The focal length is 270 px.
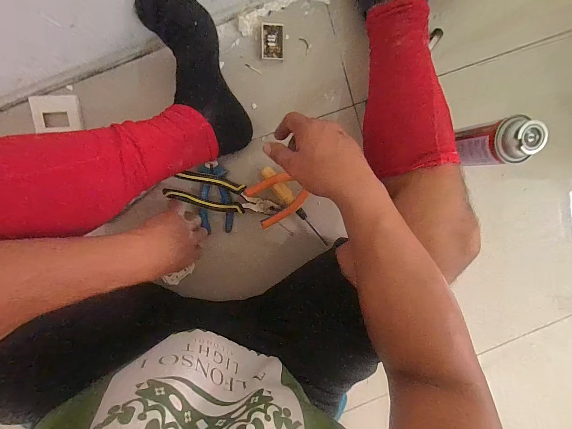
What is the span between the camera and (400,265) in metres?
0.278

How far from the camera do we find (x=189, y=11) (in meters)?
0.333

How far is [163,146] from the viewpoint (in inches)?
13.60

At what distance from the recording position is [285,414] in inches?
9.71

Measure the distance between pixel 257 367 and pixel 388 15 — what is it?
0.521m

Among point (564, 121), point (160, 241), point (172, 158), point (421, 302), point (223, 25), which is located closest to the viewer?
point (421, 302)

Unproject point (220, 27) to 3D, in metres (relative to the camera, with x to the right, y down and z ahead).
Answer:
(-0.109, -0.310, 0.442)

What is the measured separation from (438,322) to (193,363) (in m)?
0.248

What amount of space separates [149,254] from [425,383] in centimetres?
31.5

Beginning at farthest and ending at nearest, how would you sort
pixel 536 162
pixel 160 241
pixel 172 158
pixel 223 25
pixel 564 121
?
pixel 536 162 > pixel 564 121 > pixel 223 25 > pixel 172 158 > pixel 160 241

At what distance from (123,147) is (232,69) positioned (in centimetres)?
24.2

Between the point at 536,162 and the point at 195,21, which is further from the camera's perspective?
the point at 536,162

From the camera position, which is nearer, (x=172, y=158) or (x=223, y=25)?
(x=172, y=158)

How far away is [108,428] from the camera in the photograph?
181 mm

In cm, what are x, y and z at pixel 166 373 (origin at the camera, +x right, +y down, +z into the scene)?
(-10.9, 14.6, 24.4)

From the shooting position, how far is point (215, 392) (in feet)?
0.868

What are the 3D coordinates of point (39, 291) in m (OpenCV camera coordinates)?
(-0.210, 0.066, 0.226)

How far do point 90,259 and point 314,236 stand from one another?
0.351m

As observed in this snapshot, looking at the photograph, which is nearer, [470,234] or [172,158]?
[470,234]

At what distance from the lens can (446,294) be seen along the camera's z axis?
0.276 metres

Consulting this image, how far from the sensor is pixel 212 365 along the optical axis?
0.284 m

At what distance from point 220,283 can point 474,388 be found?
0.388 metres

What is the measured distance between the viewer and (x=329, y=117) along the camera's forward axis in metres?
0.490
